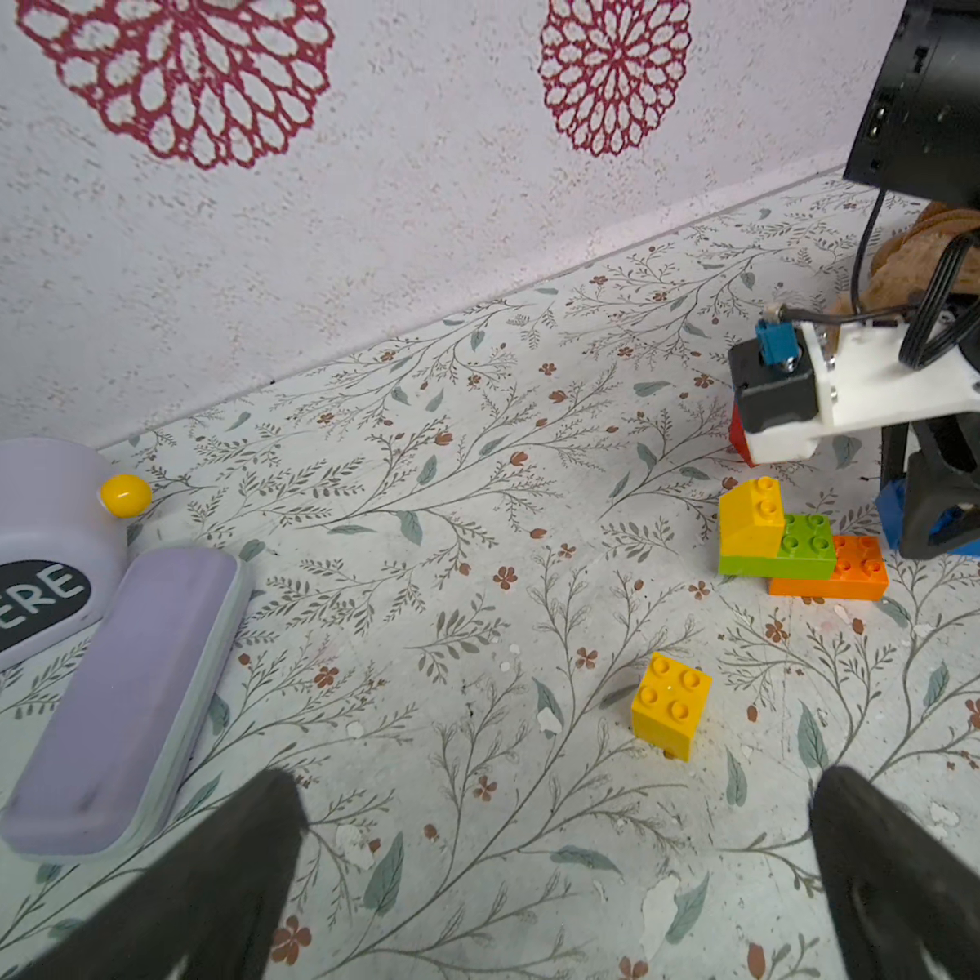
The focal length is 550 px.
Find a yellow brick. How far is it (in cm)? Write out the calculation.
Location: (675, 688)
Opposite edges: (656, 746), (683, 665)
Span in the image = sqrt((683 - 656)^2 + (746 - 665)^2) = 85 px
Real span: about 4.1 cm
Distance = focal length * real span / span in the image = 550 * 4.1 / 85 = 26.5 cm
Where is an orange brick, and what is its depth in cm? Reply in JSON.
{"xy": [861, 580], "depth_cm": 31.4}
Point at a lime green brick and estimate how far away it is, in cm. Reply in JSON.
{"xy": [806, 556], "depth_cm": 31.0}
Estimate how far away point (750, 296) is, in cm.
53.0
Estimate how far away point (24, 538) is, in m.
0.34
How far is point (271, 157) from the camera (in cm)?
46.6
